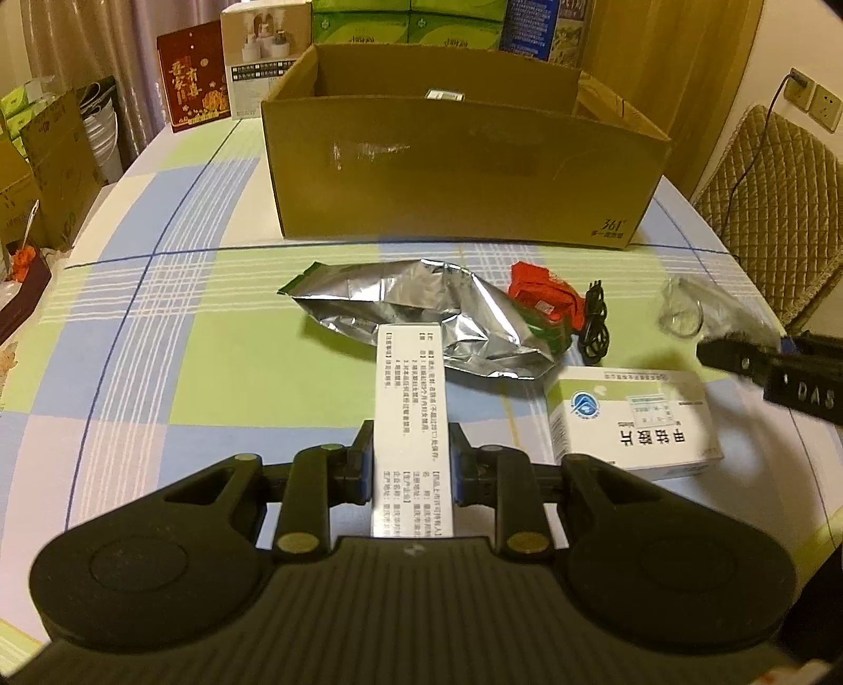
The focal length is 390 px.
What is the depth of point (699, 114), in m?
0.68
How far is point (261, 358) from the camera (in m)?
0.25
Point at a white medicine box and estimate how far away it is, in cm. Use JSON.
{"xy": [633, 422], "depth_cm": 21.0}
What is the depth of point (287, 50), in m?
0.43
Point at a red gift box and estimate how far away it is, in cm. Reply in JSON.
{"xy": [193, 79], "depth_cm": 42.3}
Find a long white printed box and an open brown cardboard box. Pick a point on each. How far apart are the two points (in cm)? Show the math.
Long white printed box: pixel (409, 401), depth ≈ 13.8 cm
Open brown cardboard box: pixel (464, 169), depth ≈ 28.4 cm
Offset in the image plane ≈ 15.7 cm
Depth offset = 28.4 − 13.8 = 14.6 cm
Straight-line distance = √(offset in the image plane² + depth offset²) = √(15.7² + 14.6²) = 21.4 cm
